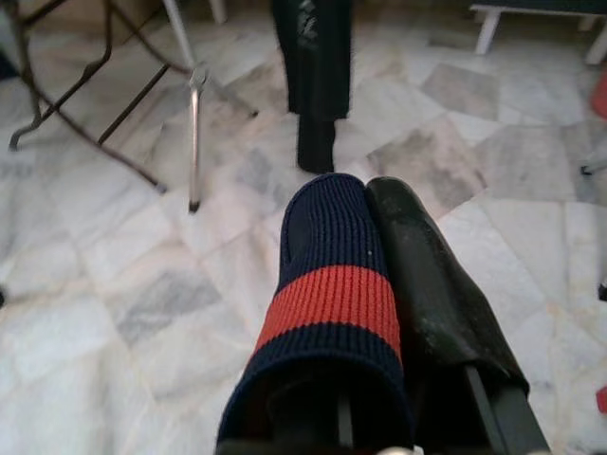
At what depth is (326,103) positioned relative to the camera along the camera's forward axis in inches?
32.14

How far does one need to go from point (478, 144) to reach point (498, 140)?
66 mm

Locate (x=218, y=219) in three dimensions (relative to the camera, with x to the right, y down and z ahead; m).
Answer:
(-0.248, -0.011, 1.117)

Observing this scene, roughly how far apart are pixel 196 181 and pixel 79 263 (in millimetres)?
392

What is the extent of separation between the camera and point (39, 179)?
1259mm

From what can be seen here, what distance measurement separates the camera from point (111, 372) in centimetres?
89.9

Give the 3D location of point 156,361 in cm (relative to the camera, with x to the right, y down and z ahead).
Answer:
(-34.9, 32.5, 90.4)

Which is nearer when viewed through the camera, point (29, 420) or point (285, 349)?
point (285, 349)

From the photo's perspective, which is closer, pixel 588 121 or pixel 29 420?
pixel 29 420

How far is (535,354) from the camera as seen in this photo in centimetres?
85.7

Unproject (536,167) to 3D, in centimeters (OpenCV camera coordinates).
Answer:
(69.5, -16.8, 115.5)

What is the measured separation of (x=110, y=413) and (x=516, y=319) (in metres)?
0.946

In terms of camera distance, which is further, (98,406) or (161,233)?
(161,233)

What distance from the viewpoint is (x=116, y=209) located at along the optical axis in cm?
116.3

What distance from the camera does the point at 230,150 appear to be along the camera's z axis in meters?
1.279

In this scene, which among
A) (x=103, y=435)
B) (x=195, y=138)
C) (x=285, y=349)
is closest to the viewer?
(x=285, y=349)

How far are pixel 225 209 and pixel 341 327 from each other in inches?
42.99

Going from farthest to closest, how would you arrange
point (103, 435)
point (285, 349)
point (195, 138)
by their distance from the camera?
point (195, 138) > point (103, 435) > point (285, 349)

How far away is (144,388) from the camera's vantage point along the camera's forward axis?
2.868ft

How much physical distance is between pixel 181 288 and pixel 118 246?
0.246 metres

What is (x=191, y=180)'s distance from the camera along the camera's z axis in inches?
43.29

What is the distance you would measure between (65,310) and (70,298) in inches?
1.34

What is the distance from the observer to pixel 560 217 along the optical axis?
1047 millimetres
